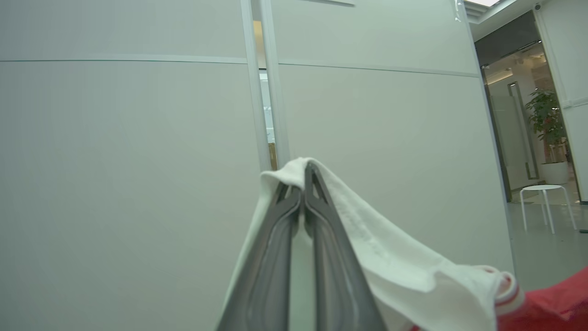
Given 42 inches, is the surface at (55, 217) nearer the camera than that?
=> Yes.
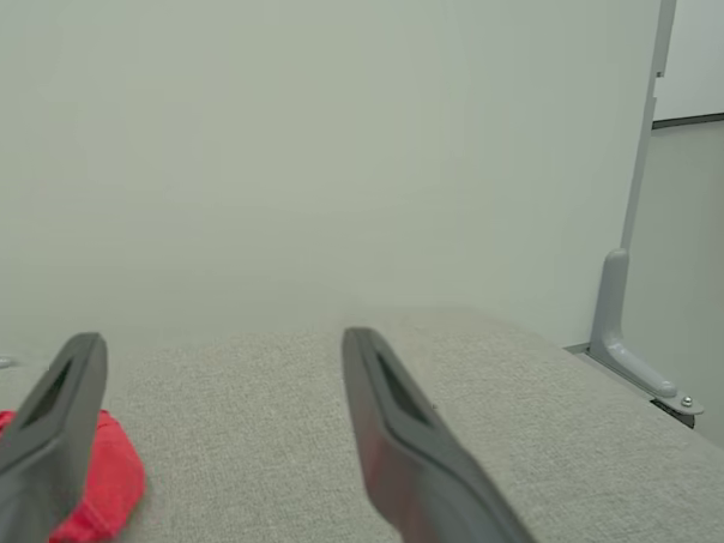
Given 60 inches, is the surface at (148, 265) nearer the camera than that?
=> Yes.
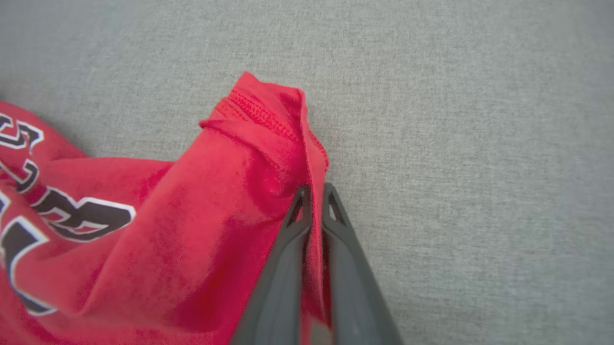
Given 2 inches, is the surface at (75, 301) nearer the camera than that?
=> No.
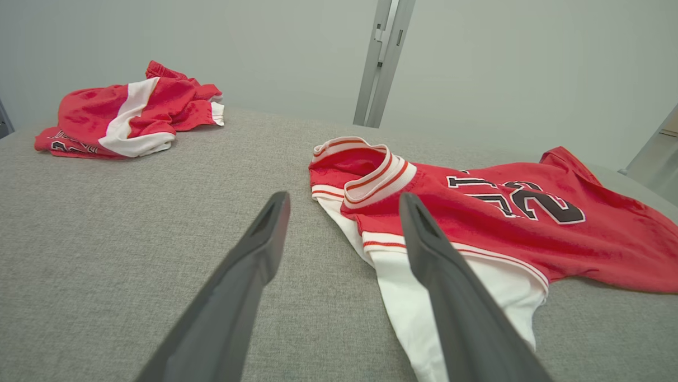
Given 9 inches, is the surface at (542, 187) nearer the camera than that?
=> No.
